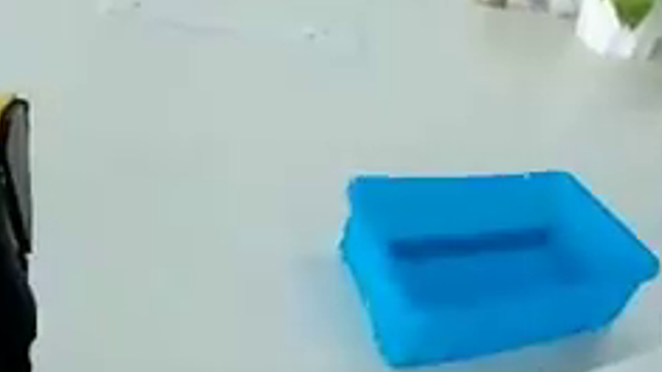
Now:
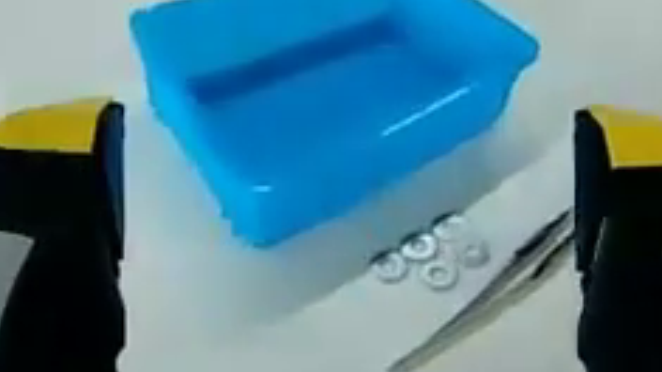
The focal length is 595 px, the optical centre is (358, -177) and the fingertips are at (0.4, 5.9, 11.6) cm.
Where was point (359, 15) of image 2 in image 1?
[528, 222]
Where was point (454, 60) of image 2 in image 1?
[590, 267]
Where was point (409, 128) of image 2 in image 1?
[539, 309]
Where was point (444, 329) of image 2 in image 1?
out of view
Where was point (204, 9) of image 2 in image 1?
[410, 190]
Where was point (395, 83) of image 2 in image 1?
[540, 275]
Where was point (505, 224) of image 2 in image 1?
out of view
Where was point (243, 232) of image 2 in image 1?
[386, 353]
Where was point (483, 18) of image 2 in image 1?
[621, 237]
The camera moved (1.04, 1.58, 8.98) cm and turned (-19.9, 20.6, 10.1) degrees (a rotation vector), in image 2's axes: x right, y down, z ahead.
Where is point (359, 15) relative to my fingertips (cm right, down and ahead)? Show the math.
Match in image 1: (528, 222)
Lens distortion: too large to triangulate
Depth ≈ 34.6 cm
Right of the camera ≈ 0.1 cm
Down from the camera ≈ 11.6 cm
From the fingertips = (right, down, depth) - fingertips = (0.1, 11.6, 34.6) - (0.4, 5.9, 11.6) = (-0.3, 5.7, 23.0) cm
Between the fingers? no
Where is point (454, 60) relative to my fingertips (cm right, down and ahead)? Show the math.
Match in image 1: (590, 267)
Lens distortion: too large to triangulate
Depth ≈ 31.4 cm
Right of the camera ≈ 5.5 cm
Down from the camera ≈ 13.4 cm
From the fingertips = (right, down, depth) - fingertips = (5.5, 13.4, 31.4) - (0.4, 5.9, 11.6) = (5.1, 7.5, 19.8) cm
Between the fingers? no
